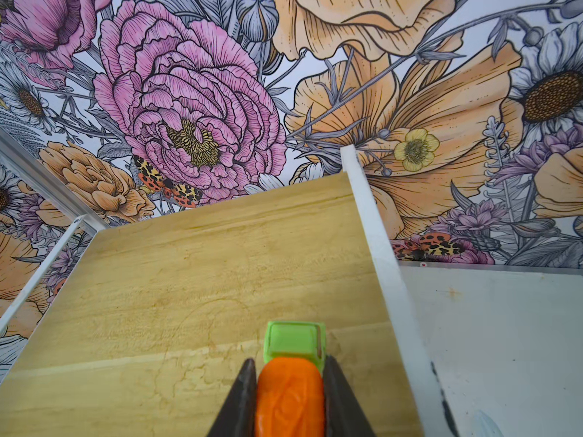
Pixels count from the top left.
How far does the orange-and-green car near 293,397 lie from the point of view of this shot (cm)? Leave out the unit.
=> 8.1
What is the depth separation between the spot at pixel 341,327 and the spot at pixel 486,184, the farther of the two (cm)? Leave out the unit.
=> 23.8
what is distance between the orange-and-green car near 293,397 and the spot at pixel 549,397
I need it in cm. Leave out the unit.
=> 47.8
